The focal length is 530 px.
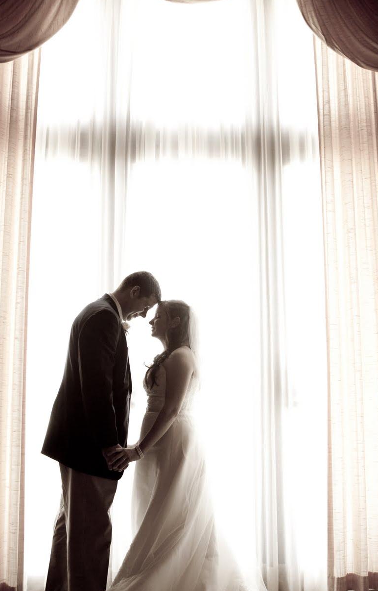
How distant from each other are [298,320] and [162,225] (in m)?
0.90

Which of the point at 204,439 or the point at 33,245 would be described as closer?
the point at 204,439

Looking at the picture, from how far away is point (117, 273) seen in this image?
9.23 feet

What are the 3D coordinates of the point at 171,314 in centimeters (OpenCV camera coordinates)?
(-8, 9, 245)

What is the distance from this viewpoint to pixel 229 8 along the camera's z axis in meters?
3.20

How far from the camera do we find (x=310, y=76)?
3159 mm

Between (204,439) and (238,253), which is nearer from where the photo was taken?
(204,439)

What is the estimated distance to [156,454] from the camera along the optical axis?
7.54ft

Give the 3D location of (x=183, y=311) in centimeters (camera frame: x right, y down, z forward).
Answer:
(-3, 7, 245)

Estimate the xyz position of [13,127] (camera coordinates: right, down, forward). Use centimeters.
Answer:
(-96, -91, 293)

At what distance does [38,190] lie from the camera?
9.62ft

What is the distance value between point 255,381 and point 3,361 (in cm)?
131

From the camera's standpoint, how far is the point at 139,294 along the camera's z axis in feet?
8.01

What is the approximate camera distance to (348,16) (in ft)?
10.00

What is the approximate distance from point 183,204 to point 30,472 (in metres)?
1.64

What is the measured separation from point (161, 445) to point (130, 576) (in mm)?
533

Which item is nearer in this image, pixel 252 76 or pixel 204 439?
pixel 204 439

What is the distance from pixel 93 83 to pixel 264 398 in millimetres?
1962

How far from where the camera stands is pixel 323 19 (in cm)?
303

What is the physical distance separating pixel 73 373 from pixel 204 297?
2.74ft

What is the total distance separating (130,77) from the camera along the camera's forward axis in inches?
119
